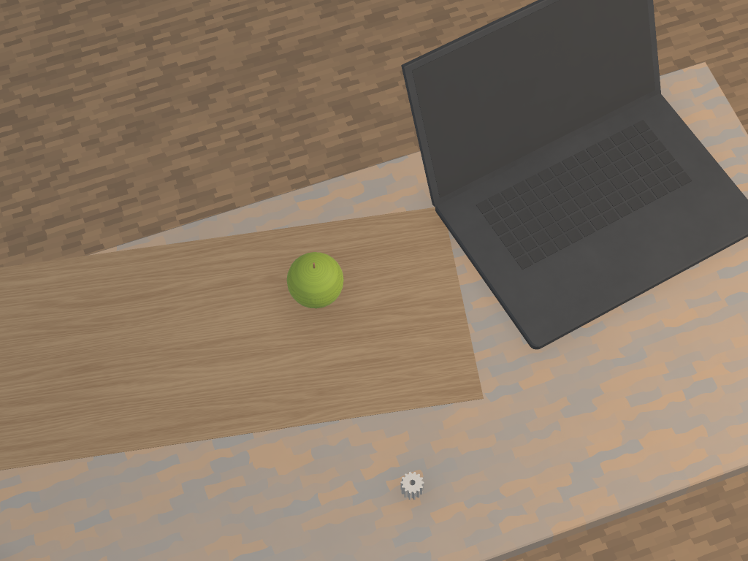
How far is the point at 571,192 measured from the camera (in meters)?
1.930

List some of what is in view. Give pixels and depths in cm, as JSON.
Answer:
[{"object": "gear", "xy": [412, 486], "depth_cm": 173.1}]

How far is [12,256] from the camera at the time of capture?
2776mm

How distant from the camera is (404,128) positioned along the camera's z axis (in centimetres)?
290.7

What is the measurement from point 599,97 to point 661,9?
1.169m

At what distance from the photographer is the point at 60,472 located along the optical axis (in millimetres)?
1765

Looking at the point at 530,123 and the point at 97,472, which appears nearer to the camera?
the point at 97,472

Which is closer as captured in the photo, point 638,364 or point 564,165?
point 638,364

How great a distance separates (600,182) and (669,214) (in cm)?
9.8

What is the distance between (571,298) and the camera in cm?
185.8

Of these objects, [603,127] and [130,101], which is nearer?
[603,127]

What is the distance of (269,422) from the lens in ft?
5.882

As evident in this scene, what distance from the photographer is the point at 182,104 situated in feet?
9.640

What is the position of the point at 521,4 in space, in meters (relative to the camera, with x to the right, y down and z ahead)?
(0.304, -0.568, 3.053)

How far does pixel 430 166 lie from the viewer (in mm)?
1883

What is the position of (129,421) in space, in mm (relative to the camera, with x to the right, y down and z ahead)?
(-295, 171, 1794)

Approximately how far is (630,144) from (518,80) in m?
0.195

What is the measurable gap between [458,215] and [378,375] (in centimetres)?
24.4
